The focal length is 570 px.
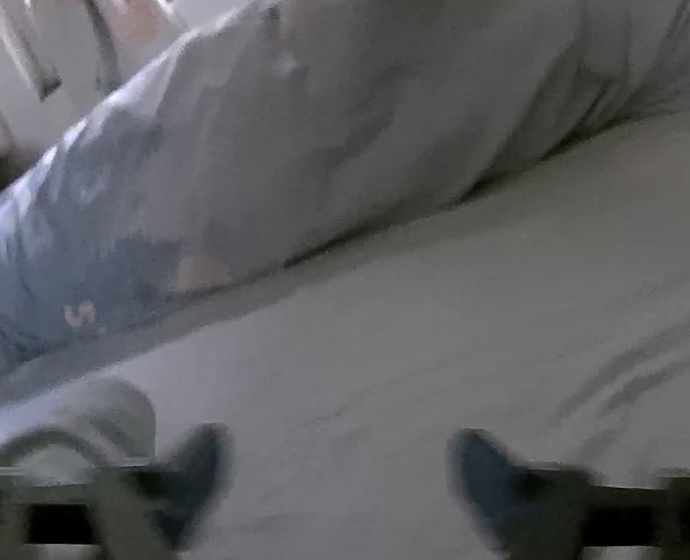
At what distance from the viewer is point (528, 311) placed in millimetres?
351

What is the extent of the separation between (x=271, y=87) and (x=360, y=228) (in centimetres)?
18.3

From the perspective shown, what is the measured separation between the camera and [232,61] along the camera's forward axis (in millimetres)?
626

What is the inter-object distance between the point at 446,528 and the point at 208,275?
480 mm

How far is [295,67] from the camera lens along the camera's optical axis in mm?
595

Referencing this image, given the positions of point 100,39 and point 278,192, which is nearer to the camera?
point 278,192

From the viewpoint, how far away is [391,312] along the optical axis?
435 mm

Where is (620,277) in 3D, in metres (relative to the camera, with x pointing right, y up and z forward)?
(0.172, 0.002, 0.334)

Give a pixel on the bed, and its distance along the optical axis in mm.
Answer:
(619, 323), 298 mm

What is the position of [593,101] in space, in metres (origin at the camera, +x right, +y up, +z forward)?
(0.256, 0.186, 0.541)

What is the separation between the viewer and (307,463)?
1.053 ft

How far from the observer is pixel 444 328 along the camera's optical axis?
0.38 meters

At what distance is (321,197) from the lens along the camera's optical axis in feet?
1.95

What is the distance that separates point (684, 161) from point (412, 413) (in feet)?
1.05

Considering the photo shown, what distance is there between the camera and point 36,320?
763 mm

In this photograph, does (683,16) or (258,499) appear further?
(683,16)

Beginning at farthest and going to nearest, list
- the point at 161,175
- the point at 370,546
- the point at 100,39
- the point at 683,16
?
the point at 100,39
the point at 161,175
the point at 683,16
the point at 370,546

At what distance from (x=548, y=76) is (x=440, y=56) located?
4.43 inches
